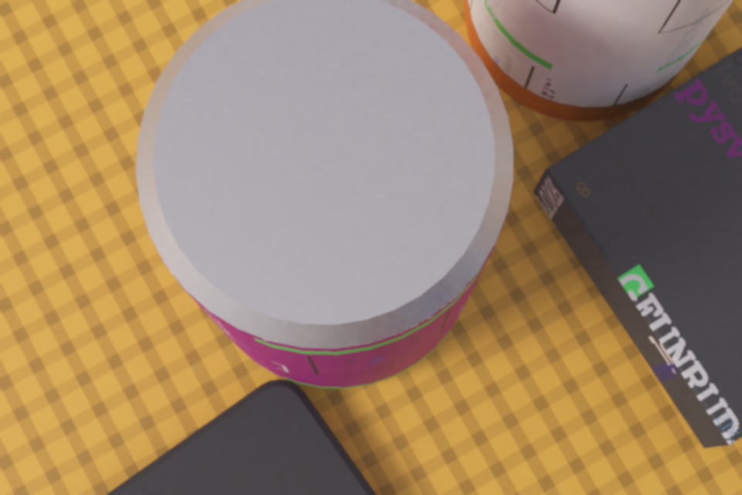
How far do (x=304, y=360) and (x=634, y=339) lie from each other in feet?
0.375

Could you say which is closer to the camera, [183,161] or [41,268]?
[183,161]

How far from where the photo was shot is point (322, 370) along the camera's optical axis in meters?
0.305

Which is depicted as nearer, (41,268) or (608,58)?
(608,58)

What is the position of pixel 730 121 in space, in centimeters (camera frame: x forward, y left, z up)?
(34.6, -9.2, 3.2)

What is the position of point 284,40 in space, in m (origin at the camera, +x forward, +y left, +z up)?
(0.264, 0.017, 0.040)

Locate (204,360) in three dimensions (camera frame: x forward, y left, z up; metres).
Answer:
(0.363, 0.045, -0.030)

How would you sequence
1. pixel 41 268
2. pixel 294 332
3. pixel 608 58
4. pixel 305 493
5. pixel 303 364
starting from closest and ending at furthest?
pixel 294 332 < pixel 303 364 < pixel 608 58 < pixel 305 493 < pixel 41 268

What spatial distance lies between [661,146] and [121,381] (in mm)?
155

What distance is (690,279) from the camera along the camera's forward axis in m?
0.339

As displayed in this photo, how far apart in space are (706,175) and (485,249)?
4.20 inches

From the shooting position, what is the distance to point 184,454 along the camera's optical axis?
0.347 metres

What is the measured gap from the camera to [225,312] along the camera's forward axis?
25.7 cm

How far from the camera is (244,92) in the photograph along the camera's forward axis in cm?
26.2

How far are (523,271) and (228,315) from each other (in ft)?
0.426

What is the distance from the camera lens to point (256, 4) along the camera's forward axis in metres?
0.266

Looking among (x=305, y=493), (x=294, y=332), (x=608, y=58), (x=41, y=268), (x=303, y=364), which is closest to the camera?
(x=294, y=332)

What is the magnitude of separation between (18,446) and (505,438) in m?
0.130

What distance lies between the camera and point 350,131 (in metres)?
0.261

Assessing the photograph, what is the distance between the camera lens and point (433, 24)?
0.872 feet

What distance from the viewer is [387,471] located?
358mm

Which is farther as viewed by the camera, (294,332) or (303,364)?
(303,364)
